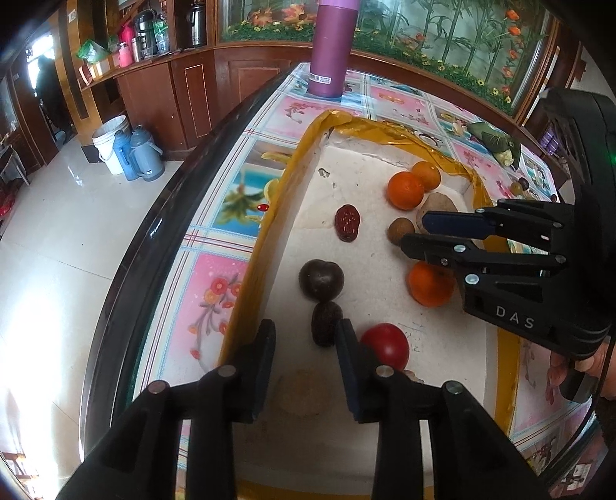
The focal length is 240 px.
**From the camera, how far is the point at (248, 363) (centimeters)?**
Estimated at 8.3 centimeters.

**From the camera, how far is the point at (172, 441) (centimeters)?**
Estimated at 4.9 centimeters.

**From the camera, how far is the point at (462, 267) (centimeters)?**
Estimated at 10.3 centimeters.

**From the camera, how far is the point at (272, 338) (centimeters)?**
Estimated at 11.1 centimeters.

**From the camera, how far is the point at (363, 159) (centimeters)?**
Estimated at 22.5 centimeters.

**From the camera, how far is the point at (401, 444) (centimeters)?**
Estimated at 4.3 centimeters.

